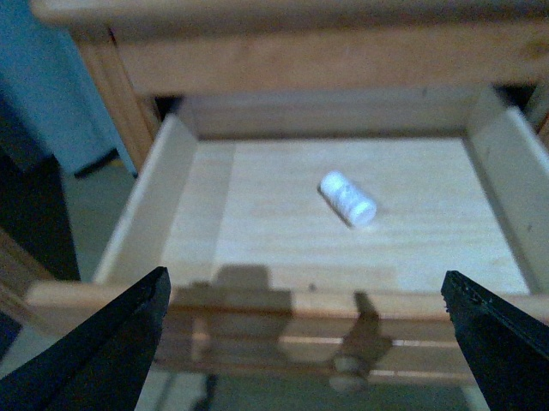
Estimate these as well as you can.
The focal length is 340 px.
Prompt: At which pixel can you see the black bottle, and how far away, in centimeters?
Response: black bottle not found

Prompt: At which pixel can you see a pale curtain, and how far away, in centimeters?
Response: not in the image

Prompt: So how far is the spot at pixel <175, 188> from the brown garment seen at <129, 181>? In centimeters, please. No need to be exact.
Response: not found

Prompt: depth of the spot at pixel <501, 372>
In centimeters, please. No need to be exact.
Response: 8

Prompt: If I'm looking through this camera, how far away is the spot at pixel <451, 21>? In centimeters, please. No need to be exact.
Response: 25

